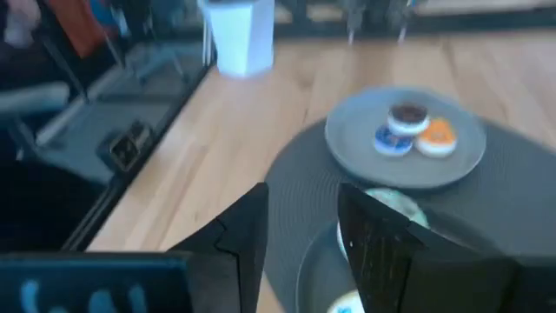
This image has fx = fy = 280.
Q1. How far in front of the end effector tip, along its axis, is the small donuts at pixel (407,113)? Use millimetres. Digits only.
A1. 265

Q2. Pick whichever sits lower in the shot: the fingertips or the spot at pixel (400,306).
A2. the spot at pixel (400,306)

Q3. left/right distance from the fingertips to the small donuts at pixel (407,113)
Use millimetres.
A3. right by 157

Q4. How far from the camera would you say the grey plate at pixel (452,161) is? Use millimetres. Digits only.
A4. 341

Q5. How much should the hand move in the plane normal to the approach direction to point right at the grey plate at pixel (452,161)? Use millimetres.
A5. right by 202, down by 68

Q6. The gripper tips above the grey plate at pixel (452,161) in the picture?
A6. no

